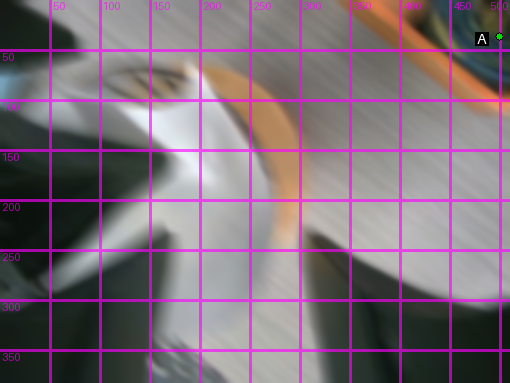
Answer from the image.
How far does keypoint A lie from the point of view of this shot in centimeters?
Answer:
22.5 centimetres
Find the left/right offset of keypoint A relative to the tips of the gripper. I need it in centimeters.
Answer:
Right 17.3 centimetres
